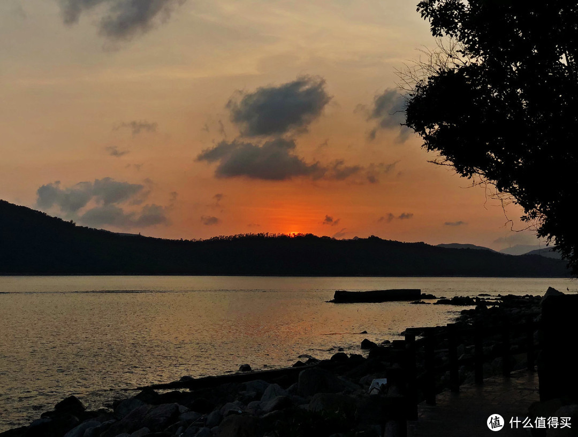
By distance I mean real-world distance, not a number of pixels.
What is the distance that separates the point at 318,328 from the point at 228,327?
848 cm

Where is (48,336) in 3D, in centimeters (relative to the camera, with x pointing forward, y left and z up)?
(4778, 1997, -984)

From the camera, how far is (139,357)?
35000mm

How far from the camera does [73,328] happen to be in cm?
5466

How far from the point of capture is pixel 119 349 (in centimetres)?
3931

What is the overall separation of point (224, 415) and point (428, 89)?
11836 millimetres

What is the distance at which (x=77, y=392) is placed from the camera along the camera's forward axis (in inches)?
955

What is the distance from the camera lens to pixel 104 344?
42250 millimetres

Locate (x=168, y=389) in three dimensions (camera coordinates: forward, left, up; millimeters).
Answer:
(23891, 5021, -7125)

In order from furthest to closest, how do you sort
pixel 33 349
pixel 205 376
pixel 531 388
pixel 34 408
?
pixel 33 349 > pixel 205 376 > pixel 34 408 > pixel 531 388

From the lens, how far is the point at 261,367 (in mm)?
30141

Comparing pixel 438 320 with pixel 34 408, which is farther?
pixel 438 320

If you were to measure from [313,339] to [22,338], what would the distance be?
77.4 feet

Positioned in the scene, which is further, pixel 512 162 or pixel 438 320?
pixel 438 320

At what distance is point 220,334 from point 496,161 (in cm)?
3399

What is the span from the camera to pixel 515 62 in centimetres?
1764

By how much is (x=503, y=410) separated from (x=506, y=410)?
4cm

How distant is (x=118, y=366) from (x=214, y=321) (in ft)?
97.3

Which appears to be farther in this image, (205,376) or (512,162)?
(205,376)

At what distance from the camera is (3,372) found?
98.3 ft

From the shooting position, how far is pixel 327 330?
50562 millimetres

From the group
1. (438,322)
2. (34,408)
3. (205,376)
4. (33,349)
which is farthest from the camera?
(438,322)

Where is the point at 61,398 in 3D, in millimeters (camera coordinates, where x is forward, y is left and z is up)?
(23234, 9192, -7276)
